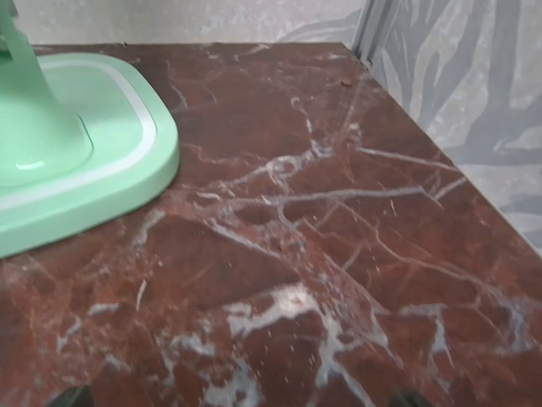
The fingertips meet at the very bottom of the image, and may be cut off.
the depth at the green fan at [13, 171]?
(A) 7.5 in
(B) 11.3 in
A
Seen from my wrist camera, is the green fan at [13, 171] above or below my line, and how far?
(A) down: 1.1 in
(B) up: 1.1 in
B
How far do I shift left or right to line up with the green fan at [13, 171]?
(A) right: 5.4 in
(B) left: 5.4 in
B
